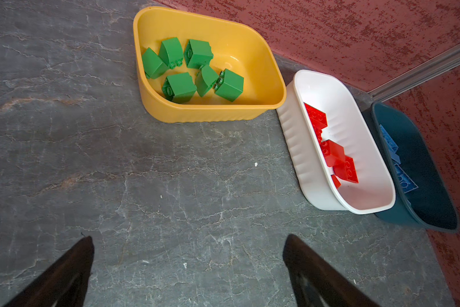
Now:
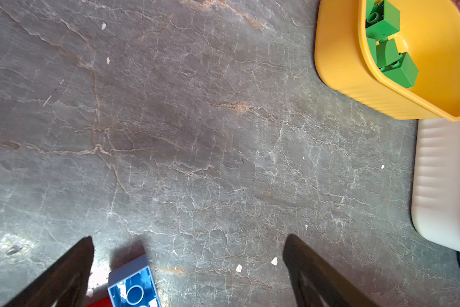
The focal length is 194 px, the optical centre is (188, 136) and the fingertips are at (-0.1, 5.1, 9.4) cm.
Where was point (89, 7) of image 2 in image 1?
out of view
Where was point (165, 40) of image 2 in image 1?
out of view
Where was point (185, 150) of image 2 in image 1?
out of view
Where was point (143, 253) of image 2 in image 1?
out of view
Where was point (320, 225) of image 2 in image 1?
[202, 254]
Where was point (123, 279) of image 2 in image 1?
out of view
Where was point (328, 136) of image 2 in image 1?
[184, 164]
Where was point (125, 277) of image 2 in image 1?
out of view
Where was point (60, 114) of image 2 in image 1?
out of view
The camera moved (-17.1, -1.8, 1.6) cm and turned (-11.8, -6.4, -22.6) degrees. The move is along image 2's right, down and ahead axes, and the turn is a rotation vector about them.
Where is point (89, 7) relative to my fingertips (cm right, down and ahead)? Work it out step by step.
Same point in image 1: out of view, so can't triangulate
Estimated depth: about 17.1 cm
Right of the camera: about -8.8 cm
Down from the camera: about -10.6 cm
From the fingertips = (right, down, depth) - fingertips = (-8.8, -10.6, 17.1) - (-0.1, 5.1, 9.4) = (-8.7, -15.7, 7.7) cm
Would the fingertips close on that exact spot? no
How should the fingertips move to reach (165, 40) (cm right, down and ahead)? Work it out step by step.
Same point in image 1: out of view, so can't triangulate
Estimated depth: about 19.4 cm
Right of the camera: about -2.3 cm
Down from the camera: about -8.9 cm
From the fingertips = (right, down, depth) - fingertips = (-2.3, -8.9, 19.4) - (-0.1, 5.1, 9.4) = (-2.2, -14.0, 10.0) cm
Would the fingertips close on that exact spot? no
